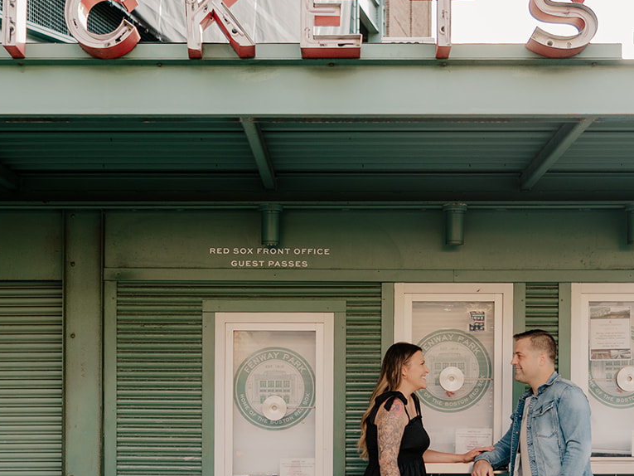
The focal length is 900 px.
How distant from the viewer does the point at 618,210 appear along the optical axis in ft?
18.7

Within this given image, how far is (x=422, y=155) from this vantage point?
5.23 meters

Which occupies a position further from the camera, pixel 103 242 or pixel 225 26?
pixel 103 242

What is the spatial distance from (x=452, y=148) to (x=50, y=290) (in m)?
2.62

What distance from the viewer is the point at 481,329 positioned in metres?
5.68

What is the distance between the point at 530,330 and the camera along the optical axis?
5.22 m

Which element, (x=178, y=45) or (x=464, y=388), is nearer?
(x=178, y=45)

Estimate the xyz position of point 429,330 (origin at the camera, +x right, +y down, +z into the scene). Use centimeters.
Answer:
(71, 58, 569)

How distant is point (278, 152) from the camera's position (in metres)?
5.12

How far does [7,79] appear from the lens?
4.02 m

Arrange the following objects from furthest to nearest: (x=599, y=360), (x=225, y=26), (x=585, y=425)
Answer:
(x=599, y=360), (x=585, y=425), (x=225, y=26)

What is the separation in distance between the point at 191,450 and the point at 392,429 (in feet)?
4.63

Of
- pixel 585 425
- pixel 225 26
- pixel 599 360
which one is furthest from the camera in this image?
pixel 599 360

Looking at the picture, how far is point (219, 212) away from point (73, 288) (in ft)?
3.36

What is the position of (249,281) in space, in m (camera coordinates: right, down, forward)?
(-0.43, 0.27, 5.61)

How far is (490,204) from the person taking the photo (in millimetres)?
5585

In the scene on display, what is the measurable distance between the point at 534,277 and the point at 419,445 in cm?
141

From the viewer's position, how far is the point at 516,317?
5.65 meters

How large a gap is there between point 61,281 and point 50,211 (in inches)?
17.6

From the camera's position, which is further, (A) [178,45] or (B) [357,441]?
(B) [357,441]

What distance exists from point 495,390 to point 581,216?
3.96 feet

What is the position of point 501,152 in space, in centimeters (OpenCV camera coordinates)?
(104, -48, 518)

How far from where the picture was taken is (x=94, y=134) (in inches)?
186
